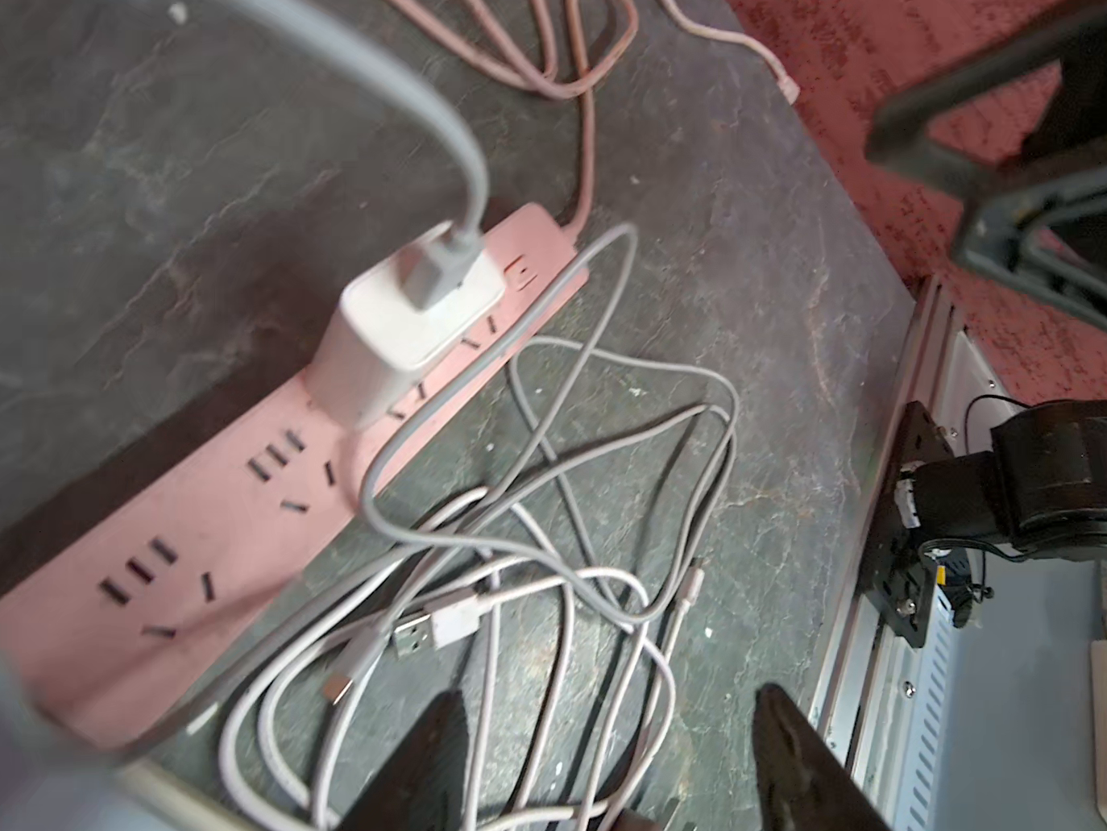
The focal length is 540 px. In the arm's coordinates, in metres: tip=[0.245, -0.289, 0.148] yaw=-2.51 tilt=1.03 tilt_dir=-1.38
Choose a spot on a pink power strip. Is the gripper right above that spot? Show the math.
Pink power strip: at (219, 562)
Where the gripper would land: (395, 689)
Gap right in the picture ≈ -0.062 m
Gap up in the picture ≈ 0.033 m
Picture right, in the arm's axes = (cos(yaw), sin(yaw)) = (cos(-2.51), sin(-2.51)) = (-0.807, -0.590)
Picture up, in the arm's axes = (-sin(yaw), cos(yaw)) = (0.590, -0.807)
Move = gap right × picture right + gap up × picture up = -0.062 × (-0.807, -0.590) + 0.033 × (0.590, -0.807) = (0.070, 0.010) m
New position = tip + move = (0.245, -0.289) + (0.070, 0.010) = (0.315, -0.279) m
Length of the move = √(0.070² + 0.010²) = 0.071 m
Lined up (within 0.02 m)? 0.071 ≥ 0.02, so no
